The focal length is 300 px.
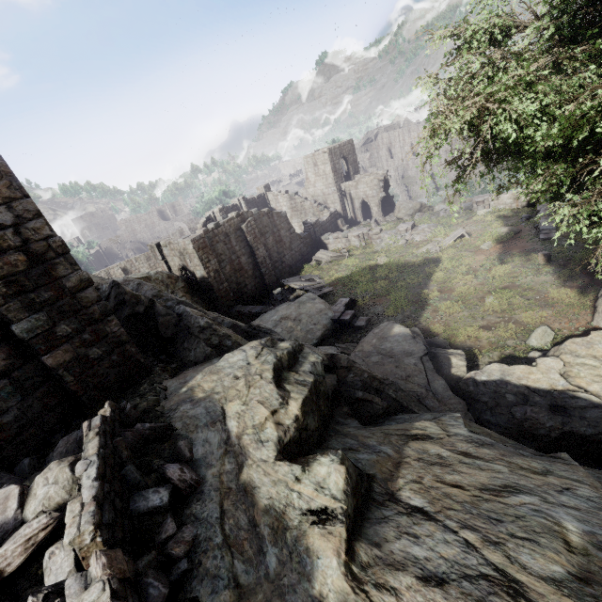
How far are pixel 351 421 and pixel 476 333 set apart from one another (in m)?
9.75

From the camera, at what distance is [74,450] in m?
4.60

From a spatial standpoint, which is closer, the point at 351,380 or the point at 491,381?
the point at 351,380

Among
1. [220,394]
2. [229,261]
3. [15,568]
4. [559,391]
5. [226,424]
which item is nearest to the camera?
[15,568]

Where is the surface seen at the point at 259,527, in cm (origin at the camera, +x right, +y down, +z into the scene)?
(-45, 241, 321)

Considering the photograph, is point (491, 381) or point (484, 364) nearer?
point (491, 381)

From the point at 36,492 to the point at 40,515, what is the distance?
0.45 m

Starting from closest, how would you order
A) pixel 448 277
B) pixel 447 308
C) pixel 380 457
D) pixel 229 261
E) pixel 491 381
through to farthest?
pixel 380 457 < pixel 491 381 < pixel 447 308 < pixel 448 277 < pixel 229 261

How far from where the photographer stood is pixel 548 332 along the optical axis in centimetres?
1123

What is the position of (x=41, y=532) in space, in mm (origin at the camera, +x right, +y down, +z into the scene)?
(-2611, 2337, 3033)

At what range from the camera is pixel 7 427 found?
194 inches

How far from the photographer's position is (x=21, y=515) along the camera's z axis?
10.9 feet

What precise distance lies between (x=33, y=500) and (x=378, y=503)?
390 centimetres

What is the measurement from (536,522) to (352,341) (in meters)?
13.3

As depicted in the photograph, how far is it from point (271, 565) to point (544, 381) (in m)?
8.48

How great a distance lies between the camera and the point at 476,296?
611 inches

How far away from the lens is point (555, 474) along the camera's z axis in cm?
343

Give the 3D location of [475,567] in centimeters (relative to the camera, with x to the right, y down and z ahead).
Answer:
(143, 219, 247)

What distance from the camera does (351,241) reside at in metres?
30.9

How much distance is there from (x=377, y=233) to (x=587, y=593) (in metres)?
28.5

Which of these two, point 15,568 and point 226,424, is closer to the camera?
point 15,568

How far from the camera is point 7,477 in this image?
411 centimetres

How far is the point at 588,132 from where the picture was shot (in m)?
5.79
